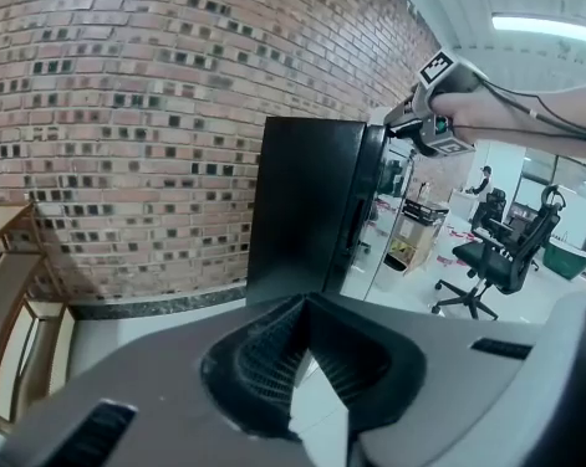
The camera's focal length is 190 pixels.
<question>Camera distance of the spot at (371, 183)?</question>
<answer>363 millimetres</answer>
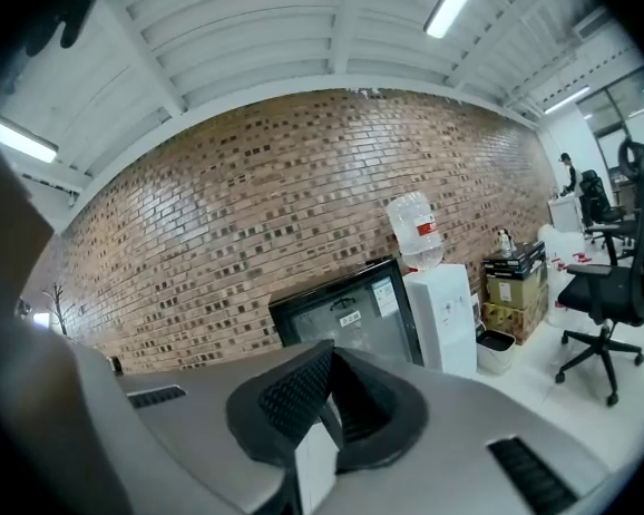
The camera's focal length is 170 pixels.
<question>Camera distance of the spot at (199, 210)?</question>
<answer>967 millimetres</answer>
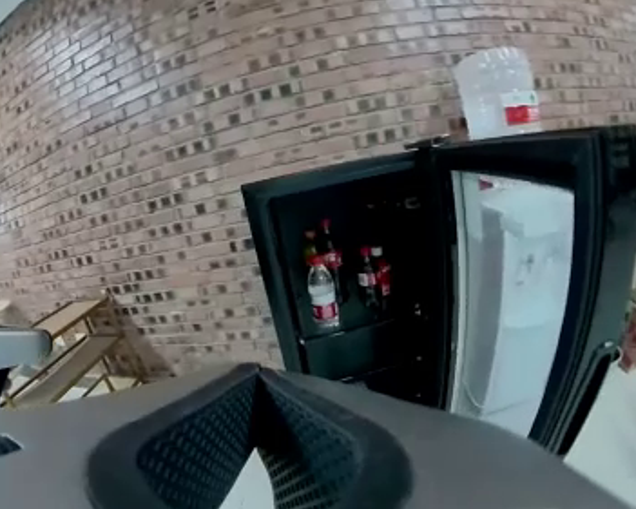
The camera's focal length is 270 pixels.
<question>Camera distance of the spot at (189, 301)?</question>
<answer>1165 millimetres</answer>
